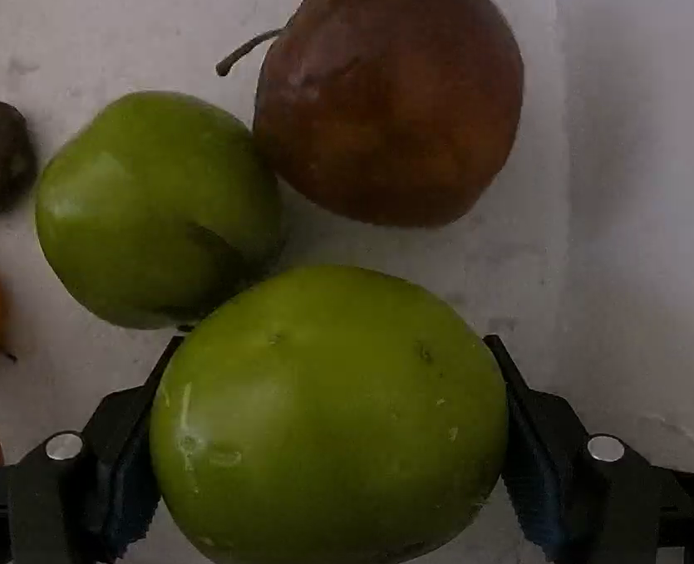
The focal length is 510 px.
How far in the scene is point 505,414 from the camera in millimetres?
91

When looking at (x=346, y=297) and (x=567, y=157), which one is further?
(x=567, y=157)

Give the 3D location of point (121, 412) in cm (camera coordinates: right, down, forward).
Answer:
(-4.2, 2.6, 8.8)

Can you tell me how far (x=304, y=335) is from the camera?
0.258 ft

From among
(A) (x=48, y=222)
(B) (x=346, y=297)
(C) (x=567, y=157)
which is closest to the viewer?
(B) (x=346, y=297)

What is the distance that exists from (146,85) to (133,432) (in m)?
0.12

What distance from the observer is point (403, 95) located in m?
0.10

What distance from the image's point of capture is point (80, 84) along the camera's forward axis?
0.512 feet

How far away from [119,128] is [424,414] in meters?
0.09

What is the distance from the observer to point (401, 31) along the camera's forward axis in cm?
9.9

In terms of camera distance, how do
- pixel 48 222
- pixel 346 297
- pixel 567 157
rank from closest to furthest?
pixel 346 297 → pixel 48 222 → pixel 567 157

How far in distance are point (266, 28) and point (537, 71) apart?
89 millimetres

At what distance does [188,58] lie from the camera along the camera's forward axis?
0.15m

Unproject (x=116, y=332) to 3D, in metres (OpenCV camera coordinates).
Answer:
(-0.079, 0.019, 0.163)

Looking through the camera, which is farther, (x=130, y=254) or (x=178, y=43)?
(x=178, y=43)

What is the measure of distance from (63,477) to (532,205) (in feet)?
0.46

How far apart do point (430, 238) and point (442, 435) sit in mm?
85

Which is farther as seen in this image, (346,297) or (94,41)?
(94,41)

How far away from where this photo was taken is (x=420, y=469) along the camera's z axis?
7.7cm

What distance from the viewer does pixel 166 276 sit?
0.375 feet

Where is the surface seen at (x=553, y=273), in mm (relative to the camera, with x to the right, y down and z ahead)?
(65, -1, 152)

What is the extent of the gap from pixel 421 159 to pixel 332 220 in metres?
0.05

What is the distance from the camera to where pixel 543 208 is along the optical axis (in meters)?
0.15
